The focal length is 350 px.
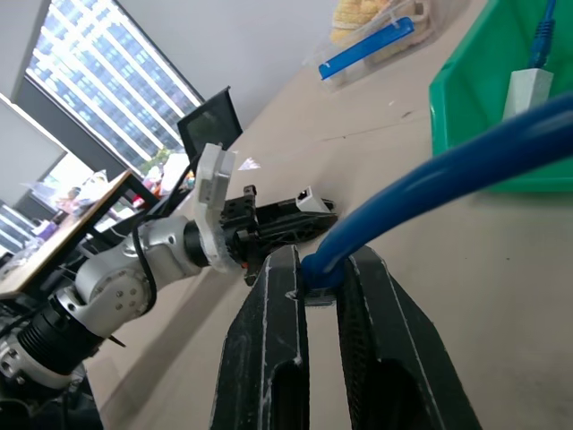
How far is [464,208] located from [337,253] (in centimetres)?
18.1

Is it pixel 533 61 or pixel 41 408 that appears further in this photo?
pixel 41 408

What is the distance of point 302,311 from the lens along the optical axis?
0.219 ft

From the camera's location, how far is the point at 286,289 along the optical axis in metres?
0.072

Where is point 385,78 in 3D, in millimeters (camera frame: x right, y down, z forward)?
(131, -173, 443)

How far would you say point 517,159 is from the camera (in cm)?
4.7

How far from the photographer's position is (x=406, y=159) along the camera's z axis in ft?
0.973

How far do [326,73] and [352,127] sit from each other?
165 mm

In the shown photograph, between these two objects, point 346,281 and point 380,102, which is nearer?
point 346,281

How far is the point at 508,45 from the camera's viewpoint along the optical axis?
23.4 centimetres

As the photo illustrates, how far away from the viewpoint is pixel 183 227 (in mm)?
330

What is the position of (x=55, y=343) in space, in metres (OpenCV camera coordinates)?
(-0.186, 0.106, 0.288)

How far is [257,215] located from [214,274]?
0.097 m

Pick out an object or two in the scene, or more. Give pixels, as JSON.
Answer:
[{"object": "cable", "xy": [429, 174]}]

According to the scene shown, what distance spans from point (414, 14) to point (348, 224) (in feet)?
1.549

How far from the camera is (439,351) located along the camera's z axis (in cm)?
6.0

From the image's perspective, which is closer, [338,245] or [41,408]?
[338,245]

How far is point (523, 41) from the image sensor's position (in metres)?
0.241
